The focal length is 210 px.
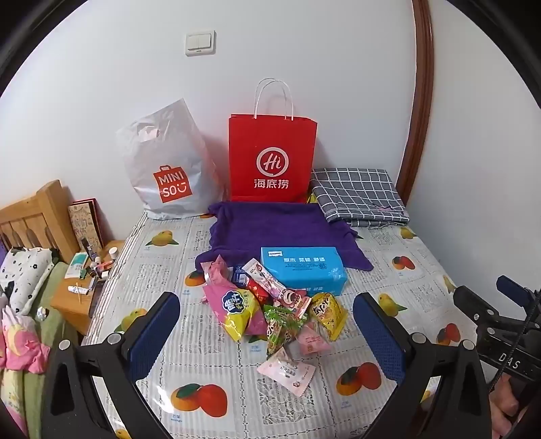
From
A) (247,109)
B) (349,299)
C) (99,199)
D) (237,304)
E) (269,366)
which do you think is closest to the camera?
(269,366)

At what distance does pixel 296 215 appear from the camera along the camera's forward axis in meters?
0.591

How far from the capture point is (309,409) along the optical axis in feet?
0.696

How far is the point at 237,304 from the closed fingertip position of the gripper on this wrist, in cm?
19.0

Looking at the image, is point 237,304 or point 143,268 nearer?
point 237,304

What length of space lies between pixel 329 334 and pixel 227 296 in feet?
0.586

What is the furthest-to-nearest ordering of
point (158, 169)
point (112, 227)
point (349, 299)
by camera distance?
point (112, 227), point (158, 169), point (349, 299)

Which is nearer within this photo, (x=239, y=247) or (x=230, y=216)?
(x=239, y=247)

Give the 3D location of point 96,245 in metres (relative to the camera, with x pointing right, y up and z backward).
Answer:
(-0.708, -0.046, -0.653)

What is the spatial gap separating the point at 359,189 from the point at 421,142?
1.192ft

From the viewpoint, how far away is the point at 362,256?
44.0 cm

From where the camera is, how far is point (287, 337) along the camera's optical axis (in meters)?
0.281

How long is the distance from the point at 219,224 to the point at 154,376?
0.362 m

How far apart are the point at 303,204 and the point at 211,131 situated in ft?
1.177

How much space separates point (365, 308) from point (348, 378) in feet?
0.844

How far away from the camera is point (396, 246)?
20.38 inches

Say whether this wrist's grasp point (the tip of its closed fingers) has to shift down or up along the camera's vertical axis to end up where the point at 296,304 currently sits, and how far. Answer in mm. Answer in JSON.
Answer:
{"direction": "down", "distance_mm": 76}

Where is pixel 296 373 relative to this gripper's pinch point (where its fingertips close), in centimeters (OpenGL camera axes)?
(4.2, -16.2, -11.5)

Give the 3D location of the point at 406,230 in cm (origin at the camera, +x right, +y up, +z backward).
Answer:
(47.3, 1.4, -58.8)

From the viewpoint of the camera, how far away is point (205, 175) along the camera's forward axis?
500mm

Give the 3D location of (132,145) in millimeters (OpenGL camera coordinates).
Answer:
(-323, 216, -392)

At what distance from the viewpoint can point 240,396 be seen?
0.225 metres

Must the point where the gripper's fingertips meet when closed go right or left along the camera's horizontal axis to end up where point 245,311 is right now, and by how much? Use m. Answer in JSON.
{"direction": "left", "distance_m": 0.031}

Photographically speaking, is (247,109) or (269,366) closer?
(269,366)

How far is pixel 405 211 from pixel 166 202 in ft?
2.498

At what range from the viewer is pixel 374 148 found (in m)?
0.653

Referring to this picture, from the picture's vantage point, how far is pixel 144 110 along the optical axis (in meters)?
0.479
